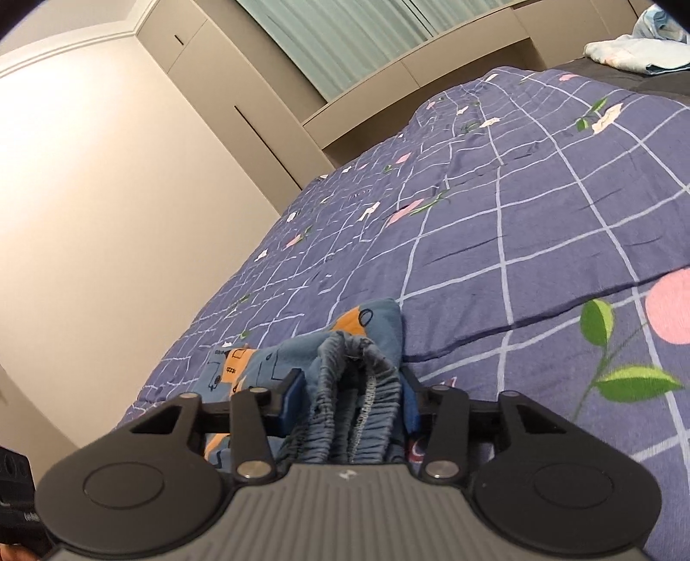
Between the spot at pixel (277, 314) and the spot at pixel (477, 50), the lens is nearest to the spot at pixel (277, 314).
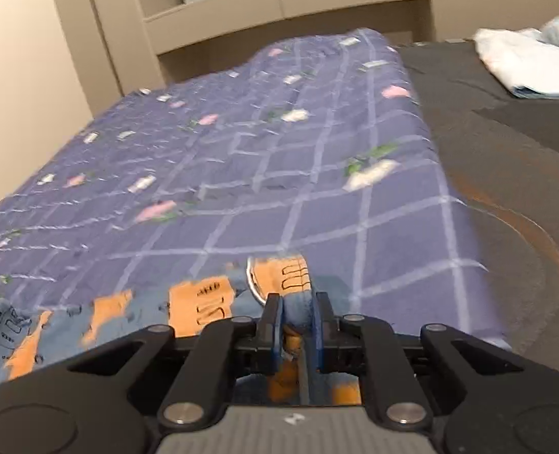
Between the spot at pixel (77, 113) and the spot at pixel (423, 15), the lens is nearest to the spot at pixel (423, 15).
